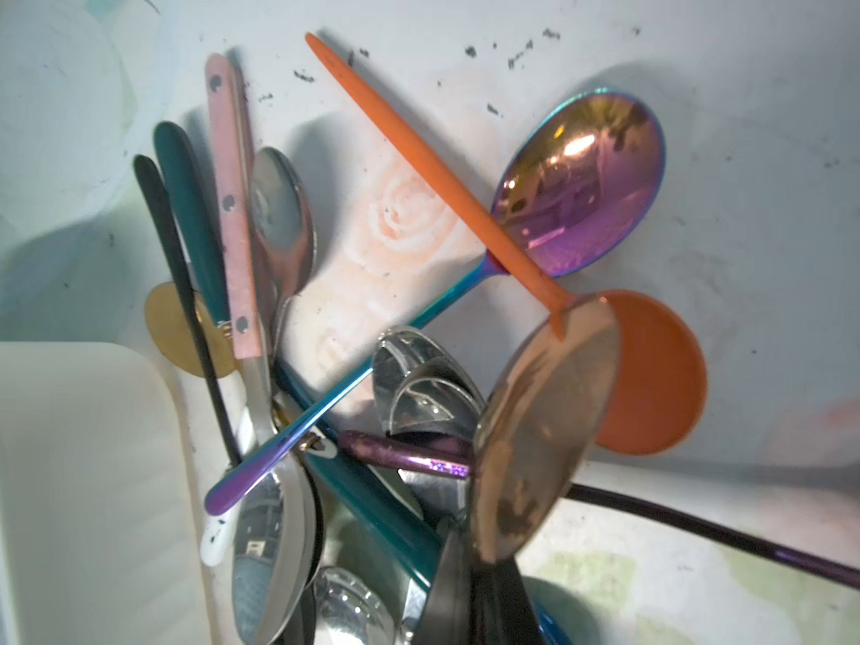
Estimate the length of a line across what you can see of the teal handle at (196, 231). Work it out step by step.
Real size ≈ 8.5 cm
Endpoints: (165, 121), (223, 322)
Size in the image = √((223 - 165)² + (322 - 121)²) = 209 px
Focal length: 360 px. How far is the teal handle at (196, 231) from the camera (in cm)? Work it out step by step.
Depth = focal length × real size / size in the image = 360 × 8.5 / 209 = 14.6 cm
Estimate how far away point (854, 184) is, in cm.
9.2
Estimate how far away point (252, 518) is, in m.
0.137
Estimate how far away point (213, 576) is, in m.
0.180
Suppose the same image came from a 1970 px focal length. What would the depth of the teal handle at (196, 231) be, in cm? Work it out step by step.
Depth = focal length × real size / size in the image = 1970 × 8.5 / 209 = 80.1 cm
